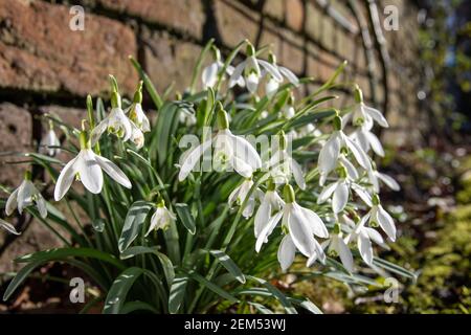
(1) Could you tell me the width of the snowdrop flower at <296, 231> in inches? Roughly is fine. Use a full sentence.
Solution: For the snowdrop flower at <296, 231>, the width is 1 in.
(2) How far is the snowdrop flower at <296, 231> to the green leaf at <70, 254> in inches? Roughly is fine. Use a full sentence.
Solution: A straight line from the snowdrop flower at <296, 231> to the green leaf at <70, 254> would be 4 in long.
